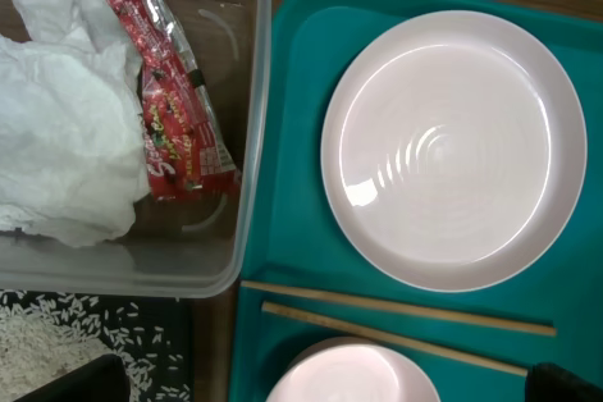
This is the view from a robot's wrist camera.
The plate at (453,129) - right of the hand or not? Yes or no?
yes
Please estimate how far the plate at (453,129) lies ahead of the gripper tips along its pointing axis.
0.227 m
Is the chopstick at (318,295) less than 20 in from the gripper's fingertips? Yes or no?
yes
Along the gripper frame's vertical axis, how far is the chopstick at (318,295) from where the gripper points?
0.098 m down
